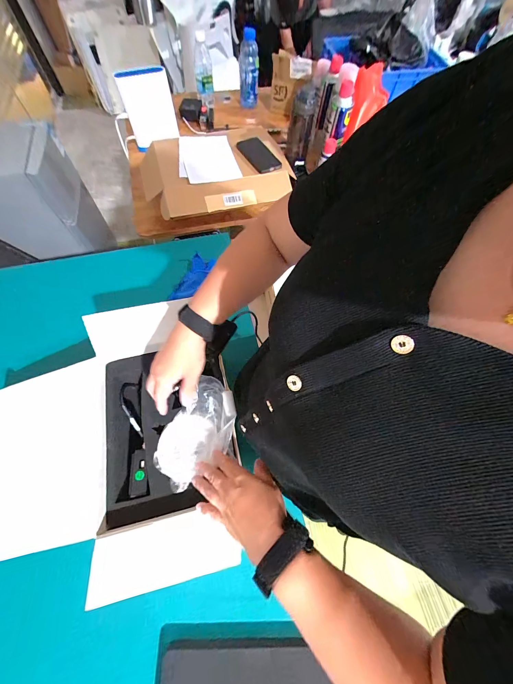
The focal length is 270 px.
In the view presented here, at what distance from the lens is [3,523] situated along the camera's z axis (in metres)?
0.396

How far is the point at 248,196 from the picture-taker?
2.553ft

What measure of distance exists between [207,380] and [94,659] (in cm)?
50.7

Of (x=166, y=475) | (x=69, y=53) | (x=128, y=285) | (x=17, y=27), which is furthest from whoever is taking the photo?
(x=69, y=53)

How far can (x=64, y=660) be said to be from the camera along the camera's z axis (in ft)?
1.459

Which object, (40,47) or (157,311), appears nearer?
(157,311)

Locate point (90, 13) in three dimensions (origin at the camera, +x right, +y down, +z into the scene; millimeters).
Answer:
(-850, -1682, 1364)

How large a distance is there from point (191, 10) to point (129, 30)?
345 millimetres

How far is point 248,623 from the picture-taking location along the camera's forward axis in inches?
15.95

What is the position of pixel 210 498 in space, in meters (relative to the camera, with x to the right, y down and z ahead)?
(-0.059, 0.203, 0.345)

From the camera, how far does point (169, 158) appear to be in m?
0.786

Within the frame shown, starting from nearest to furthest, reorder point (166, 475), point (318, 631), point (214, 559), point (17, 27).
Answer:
point (318, 631) → point (214, 559) → point (166, 475) → point (17, 27)

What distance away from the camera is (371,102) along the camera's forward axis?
2.661ft

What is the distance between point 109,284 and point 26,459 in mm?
394

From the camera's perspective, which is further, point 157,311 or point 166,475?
point 157,311

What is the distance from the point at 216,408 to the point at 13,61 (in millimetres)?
2154

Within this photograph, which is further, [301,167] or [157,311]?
[301,167]

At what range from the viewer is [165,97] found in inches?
33.92

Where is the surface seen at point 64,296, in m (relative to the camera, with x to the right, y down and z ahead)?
(-0.452, -0.106, 0.627)

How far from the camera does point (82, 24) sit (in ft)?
4.612

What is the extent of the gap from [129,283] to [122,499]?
1.572ft

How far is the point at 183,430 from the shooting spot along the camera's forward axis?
1.443 ft

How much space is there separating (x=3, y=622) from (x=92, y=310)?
58.7 cm
